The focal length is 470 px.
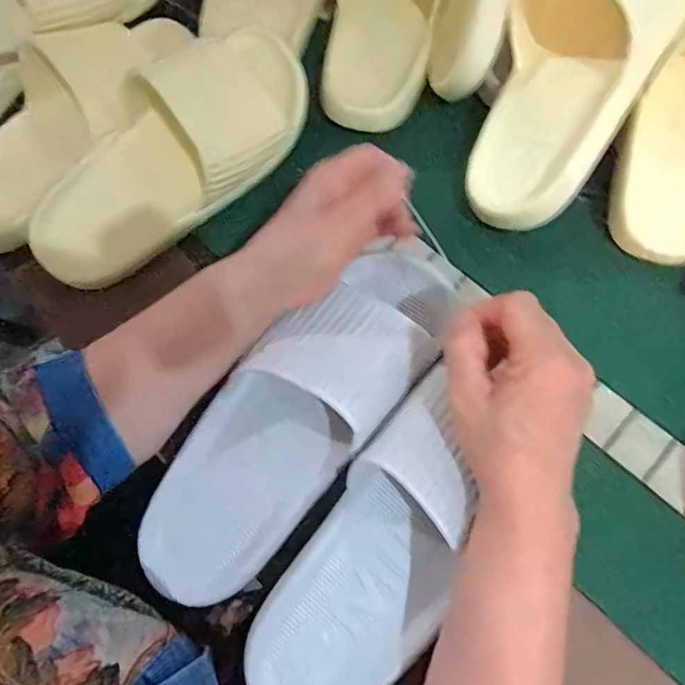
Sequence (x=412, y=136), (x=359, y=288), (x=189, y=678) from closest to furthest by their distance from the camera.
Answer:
(x=189, y=678), (x=359, y=288), (x=412, y=136)

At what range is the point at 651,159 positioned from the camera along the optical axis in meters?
0.353

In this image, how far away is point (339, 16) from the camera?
43.5 cm

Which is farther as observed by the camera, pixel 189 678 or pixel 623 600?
pixel 623 600

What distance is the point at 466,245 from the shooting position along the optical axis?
1.271 feet

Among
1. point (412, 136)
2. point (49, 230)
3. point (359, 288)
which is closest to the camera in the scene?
point (359, 288)

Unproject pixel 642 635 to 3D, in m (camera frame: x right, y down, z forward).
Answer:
(0.190, 0.186, 0.293)

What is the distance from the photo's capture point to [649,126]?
1.146 ft

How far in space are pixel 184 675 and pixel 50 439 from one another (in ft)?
0.504

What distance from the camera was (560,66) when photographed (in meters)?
0.359

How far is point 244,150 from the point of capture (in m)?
0.368

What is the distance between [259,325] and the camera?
1.004 ft

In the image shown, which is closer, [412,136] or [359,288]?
[359,288]

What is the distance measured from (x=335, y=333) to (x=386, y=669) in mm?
204

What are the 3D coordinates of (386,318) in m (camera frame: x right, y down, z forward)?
(0.029, -0.016, 0.312)

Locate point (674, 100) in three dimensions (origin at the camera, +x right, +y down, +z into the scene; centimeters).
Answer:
(24.2, -17.6, 34.4)

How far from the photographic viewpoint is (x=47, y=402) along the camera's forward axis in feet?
0.961

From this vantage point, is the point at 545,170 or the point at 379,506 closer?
the point at 379,506

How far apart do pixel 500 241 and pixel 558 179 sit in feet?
0.211

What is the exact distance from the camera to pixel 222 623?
1.266 feet

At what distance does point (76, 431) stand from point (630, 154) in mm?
430

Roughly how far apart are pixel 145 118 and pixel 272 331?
0.669ft

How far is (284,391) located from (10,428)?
6.43 inches
